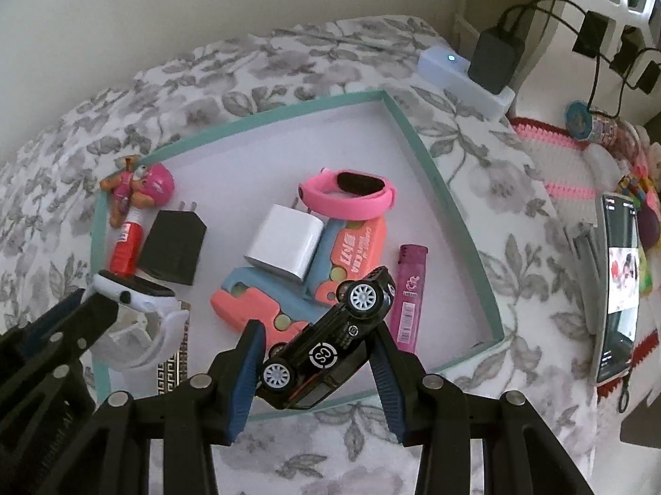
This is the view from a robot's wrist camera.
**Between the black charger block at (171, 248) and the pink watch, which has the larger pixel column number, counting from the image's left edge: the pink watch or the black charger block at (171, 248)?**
the pink watch

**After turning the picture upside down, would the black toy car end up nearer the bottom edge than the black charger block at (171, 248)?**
no

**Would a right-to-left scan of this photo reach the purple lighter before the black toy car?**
yes

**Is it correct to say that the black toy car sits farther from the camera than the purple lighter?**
no

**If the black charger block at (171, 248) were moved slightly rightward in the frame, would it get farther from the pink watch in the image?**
no

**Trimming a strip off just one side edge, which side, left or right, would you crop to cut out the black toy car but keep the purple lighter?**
left

